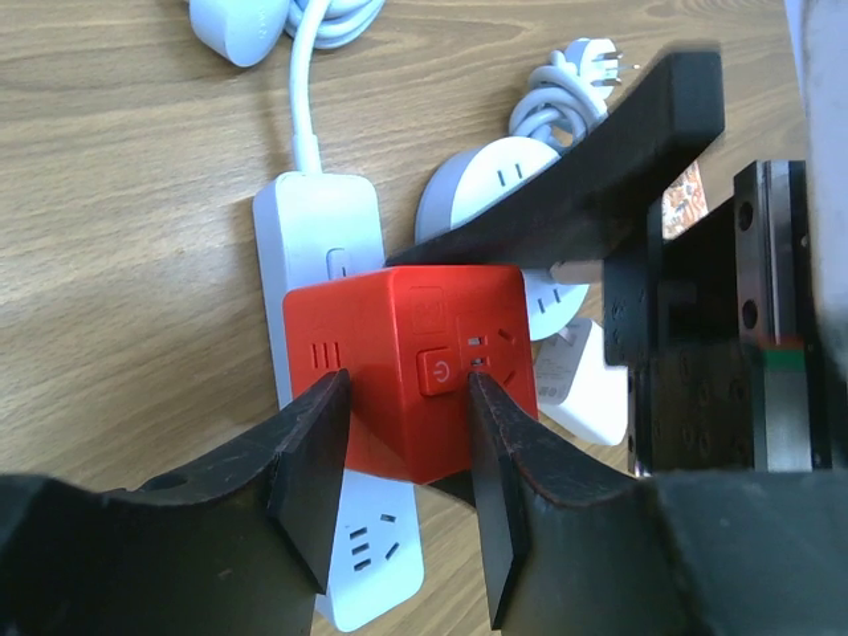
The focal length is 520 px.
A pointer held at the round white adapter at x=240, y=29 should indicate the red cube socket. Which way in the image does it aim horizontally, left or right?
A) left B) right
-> B) right
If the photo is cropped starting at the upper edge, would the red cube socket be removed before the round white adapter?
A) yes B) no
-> B) no
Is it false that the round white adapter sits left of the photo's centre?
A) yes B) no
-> B) no
